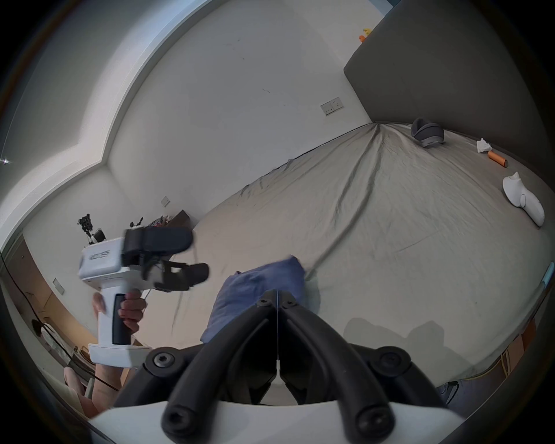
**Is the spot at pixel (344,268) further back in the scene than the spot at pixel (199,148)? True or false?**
false

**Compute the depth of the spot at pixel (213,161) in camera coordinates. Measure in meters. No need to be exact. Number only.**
1.5

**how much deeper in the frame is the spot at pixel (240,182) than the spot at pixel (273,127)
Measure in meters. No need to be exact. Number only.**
0.3

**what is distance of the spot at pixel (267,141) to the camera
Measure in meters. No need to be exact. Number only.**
1.3

